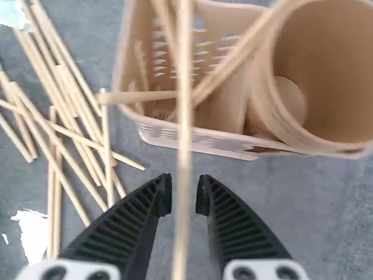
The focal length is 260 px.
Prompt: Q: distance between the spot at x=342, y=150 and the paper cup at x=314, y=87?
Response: About 6.3 centimeters apart.

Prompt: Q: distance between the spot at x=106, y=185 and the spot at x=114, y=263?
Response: About 21.0 centimeters apart.

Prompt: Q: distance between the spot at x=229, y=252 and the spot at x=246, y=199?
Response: About 22.6 centimeters apart.

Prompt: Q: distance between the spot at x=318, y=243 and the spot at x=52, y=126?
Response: About 32.5 centimeters apart.

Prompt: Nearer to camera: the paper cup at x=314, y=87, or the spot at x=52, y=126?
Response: Pretty sure it's the paper cup at x=314, y=87.

